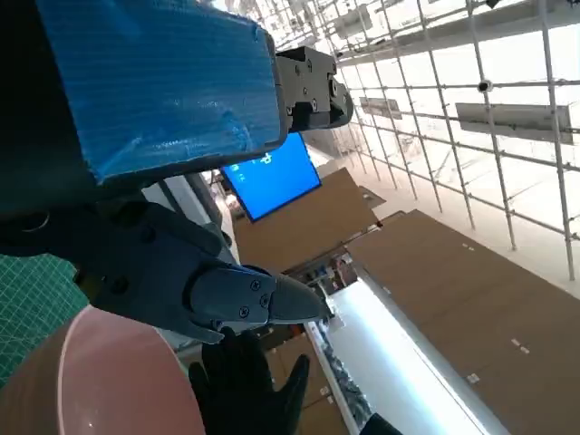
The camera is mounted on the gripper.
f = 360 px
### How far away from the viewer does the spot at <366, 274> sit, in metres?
approximately 3.30m

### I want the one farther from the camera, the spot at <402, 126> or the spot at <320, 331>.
the spot at <402, 126>

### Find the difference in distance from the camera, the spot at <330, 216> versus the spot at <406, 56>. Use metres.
approximately 0.65m

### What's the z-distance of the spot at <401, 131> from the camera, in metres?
approximately 4.41m

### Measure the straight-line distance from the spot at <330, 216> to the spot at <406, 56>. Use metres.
approximately 1.94m

